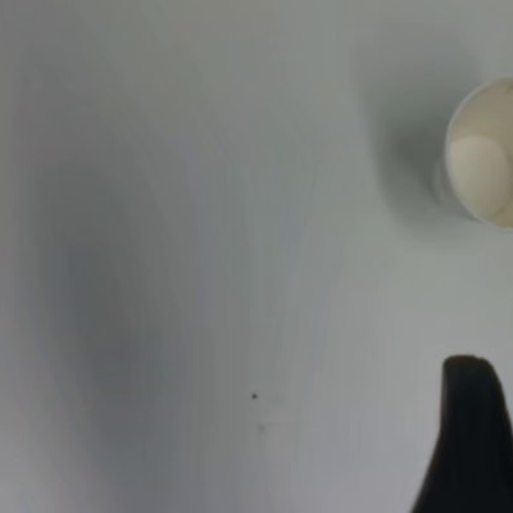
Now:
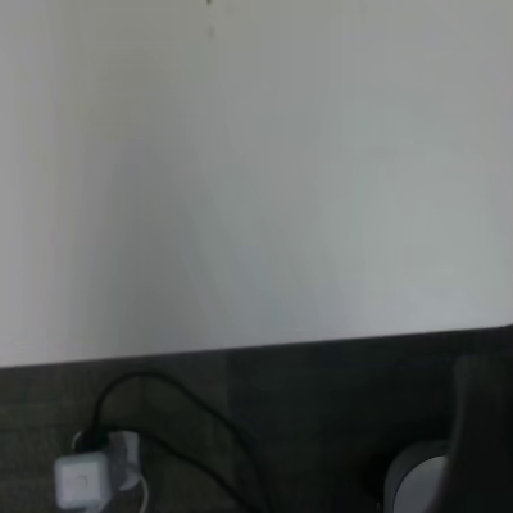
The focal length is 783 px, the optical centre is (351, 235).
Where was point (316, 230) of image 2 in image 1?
out of view
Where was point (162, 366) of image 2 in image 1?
out of view
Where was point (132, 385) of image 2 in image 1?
out of view
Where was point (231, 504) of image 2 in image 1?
out of view
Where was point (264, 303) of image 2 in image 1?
out of view
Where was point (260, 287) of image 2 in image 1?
out of view
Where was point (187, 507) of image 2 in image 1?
out of view
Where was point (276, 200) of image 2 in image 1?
out of view
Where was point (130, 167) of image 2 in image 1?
out of view
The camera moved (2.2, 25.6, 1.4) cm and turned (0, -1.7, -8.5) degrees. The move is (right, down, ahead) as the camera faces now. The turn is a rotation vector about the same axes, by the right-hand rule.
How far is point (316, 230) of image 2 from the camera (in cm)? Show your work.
Match in image 1: out of view, so can't triangulate
Estimated depth ~ 51.9 cm
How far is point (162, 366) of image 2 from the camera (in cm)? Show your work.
Match in image 1: out of view, so can't triangulate
Estimated depth ~ 133.7 cm
